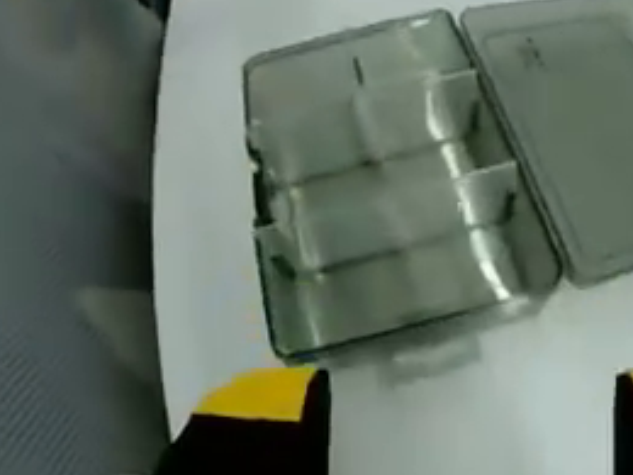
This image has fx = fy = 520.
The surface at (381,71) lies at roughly 11.0 inches from the camera.
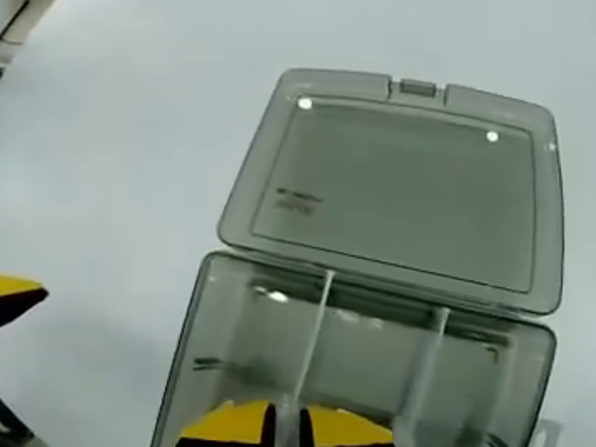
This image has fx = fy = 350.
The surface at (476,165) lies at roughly 6.5 inches from the camera.
